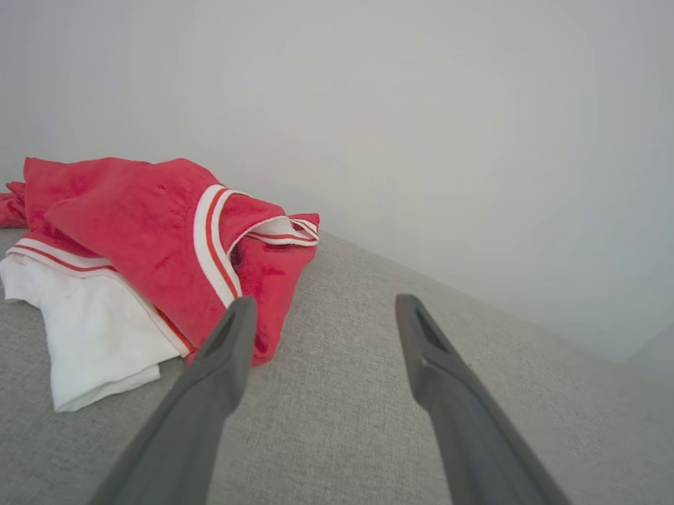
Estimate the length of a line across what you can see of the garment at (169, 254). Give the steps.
Physical span ≈ 24.0 cm
Endpoints: (6, 294), (319, 218)
Span in the image = √((319 − 6)² + (294 − 218)²) = 322 px
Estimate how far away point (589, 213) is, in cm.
55.5
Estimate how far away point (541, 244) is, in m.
0.583
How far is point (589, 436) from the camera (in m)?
0.294
